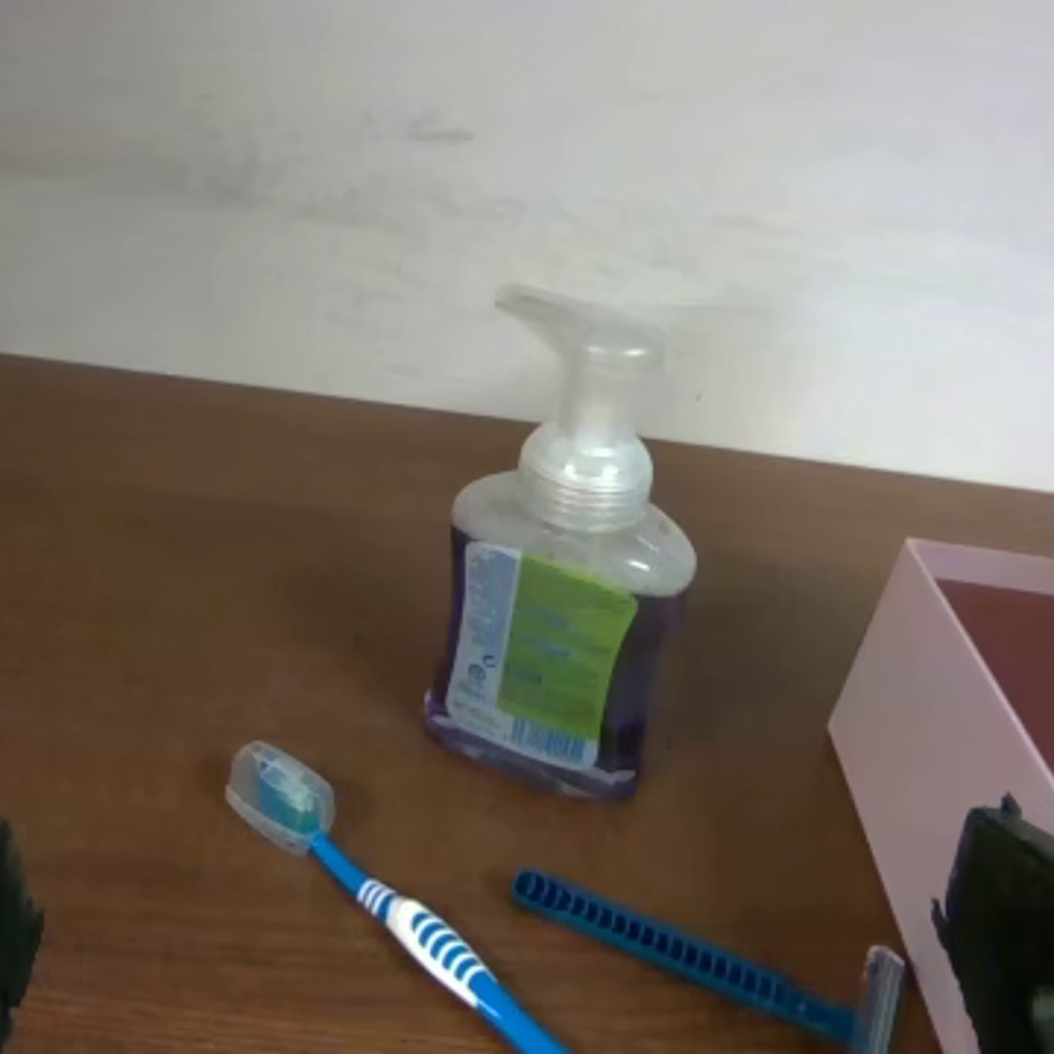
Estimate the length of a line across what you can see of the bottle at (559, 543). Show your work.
True size: about 8.0 cm
Opposite edges: (453, 520), (693, 573)
Size in pixels = sqrt((693 - 453)^2 + (573 - 520)^2) = 246 px
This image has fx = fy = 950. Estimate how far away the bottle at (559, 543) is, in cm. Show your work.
Distance from the camera = focal length * true size / size in pixels = 950 * 8.0 / 246 = 30.9 cm
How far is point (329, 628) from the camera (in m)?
0.409
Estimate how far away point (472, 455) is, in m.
0.577
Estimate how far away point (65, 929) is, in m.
0.272
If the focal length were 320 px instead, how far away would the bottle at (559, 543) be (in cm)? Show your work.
Distance from the camera = focal length * true size / size in pixels = 320 * 8.0 / 246 = 10.4 cm
